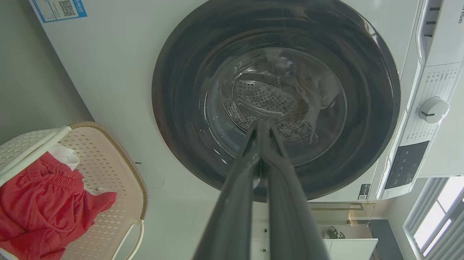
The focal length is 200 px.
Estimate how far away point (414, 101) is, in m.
0.418
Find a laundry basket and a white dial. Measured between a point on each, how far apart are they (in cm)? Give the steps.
Laundry basket: at (106, 168), depth ≈ 44.5 cm
White dial: at (435, 107), depth ≈ 41.9 cm
Offset in the image plane ≈ 73.2 cm
Depth offset = 44.5 − 41.9 = 2.6 cm
Straight-line distance = √(offset in the image plane² + depth offset²) = √(73.2² + 2.6²) = 73.2 cm
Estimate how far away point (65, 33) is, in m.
0.372
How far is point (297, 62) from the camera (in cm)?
38.3
